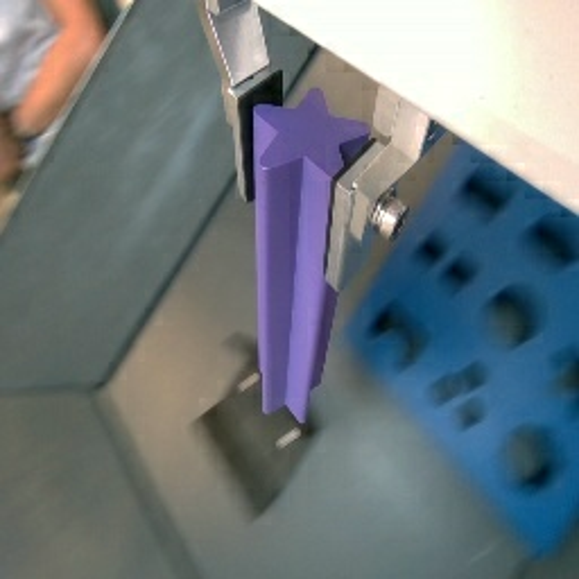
Pixel column 485, row 557 or pixel column 163, row 277, farther from camera?
Pixel column 163, row 277
Pixel column 243, row 457 or pixel column 546, row 467, farther from camera?
Pixel column 243, row 457
Pixel column 75, row 424 or pixel column 467, row 272, farther from camera?
Pixel column 75, row 424
Give an estimate of the distance between pixel column 75, row 424 and pixel column 485, row 557.
542 mm
depth of pixel column 365, row 116
478 mm
Kindly provide the distance between pixel column 243, row 457 and pixel column 546, row 467.
320 mm
